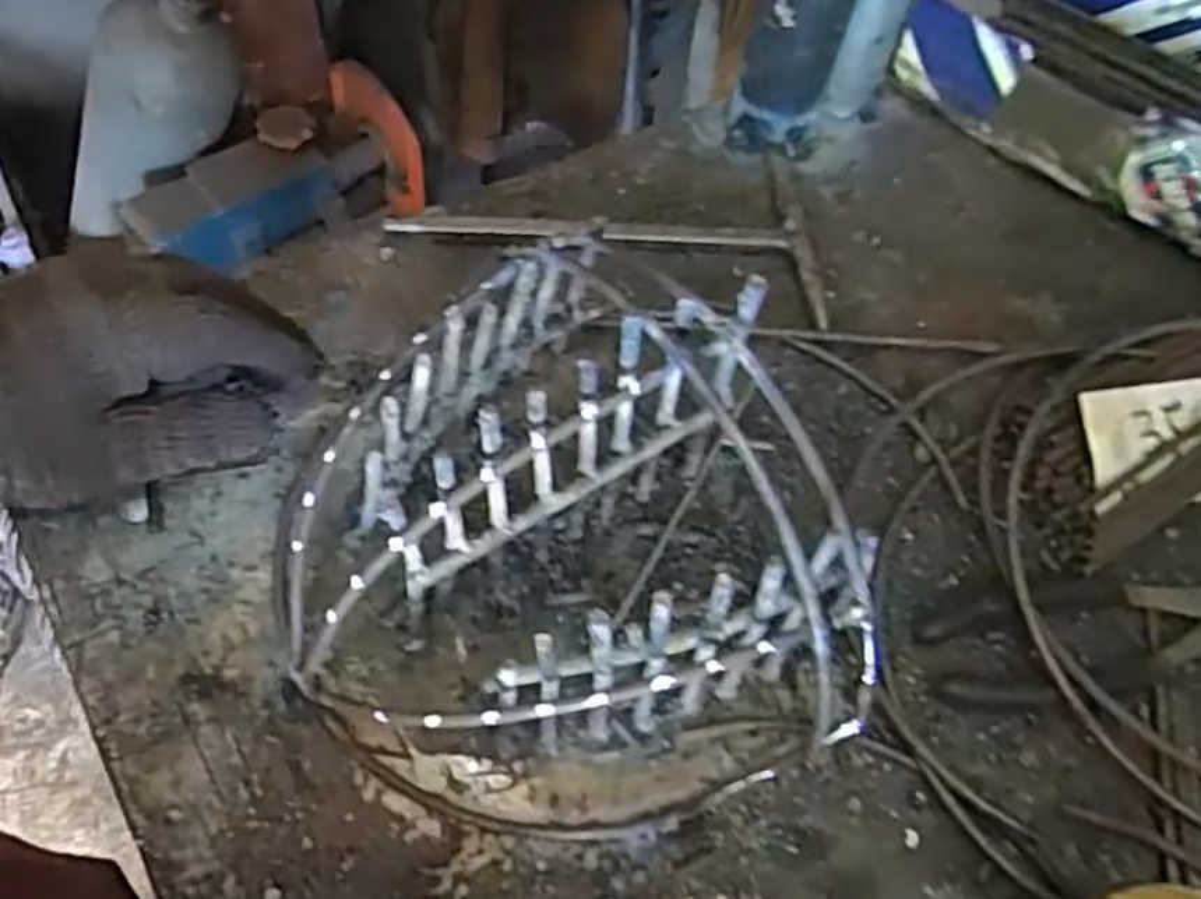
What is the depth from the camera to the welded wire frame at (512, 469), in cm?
36.3
